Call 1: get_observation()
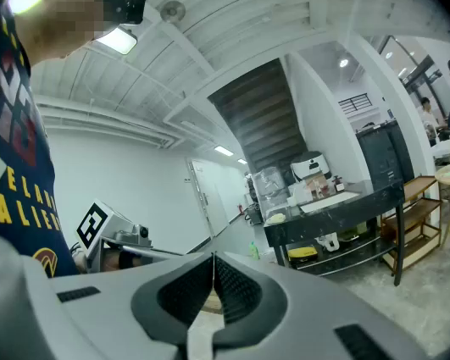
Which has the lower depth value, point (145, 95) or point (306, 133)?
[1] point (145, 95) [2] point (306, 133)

1

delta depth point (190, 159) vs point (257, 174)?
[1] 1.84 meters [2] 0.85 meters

2

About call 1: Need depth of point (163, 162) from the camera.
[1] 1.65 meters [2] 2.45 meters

2

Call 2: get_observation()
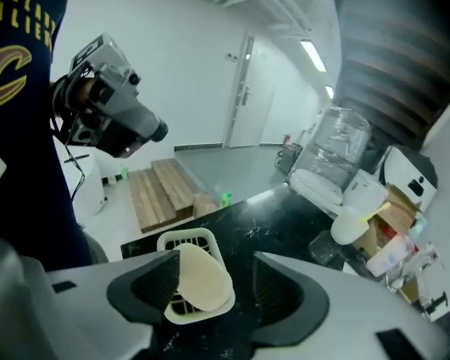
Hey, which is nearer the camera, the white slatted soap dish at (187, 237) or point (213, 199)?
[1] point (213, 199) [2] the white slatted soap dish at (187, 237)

2

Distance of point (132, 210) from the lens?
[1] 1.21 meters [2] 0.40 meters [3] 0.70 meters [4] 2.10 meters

1

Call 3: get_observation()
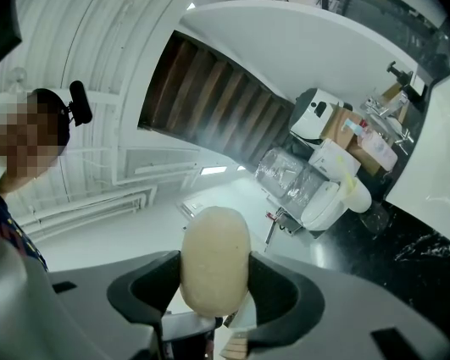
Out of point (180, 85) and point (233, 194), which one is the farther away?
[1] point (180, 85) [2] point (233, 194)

2

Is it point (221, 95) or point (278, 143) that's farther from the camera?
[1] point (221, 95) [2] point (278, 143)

2

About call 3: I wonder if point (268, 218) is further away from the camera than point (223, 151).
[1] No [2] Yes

2

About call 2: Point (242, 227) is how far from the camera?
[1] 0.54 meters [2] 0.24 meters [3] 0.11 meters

2

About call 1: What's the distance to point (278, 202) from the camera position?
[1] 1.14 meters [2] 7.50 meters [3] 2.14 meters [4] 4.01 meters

3

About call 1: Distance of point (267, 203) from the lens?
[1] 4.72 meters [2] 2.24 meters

2

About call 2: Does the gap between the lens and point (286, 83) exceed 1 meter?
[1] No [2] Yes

2

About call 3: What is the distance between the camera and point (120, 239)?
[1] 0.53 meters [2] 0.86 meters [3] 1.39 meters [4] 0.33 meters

3

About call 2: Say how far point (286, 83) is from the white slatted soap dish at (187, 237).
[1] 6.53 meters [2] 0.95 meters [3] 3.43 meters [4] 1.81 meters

3

